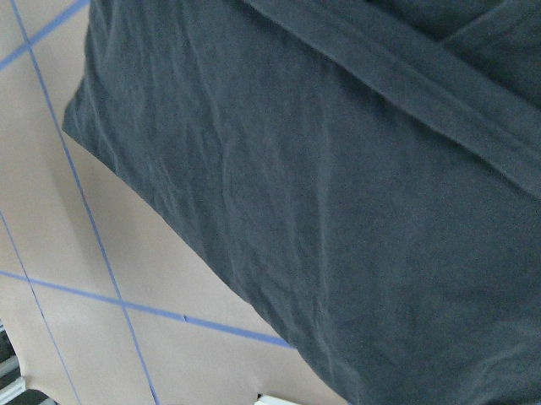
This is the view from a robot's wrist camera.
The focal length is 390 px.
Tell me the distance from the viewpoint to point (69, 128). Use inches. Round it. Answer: 20
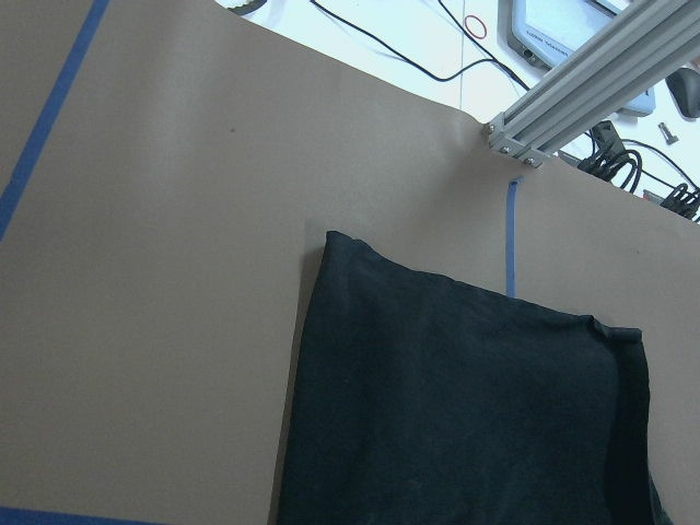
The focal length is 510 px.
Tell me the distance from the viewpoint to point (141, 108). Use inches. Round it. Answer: 15
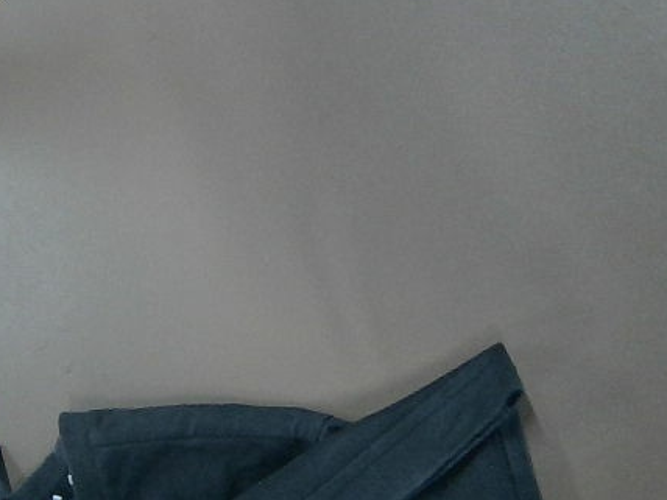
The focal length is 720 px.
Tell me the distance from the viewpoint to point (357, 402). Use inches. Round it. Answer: 12
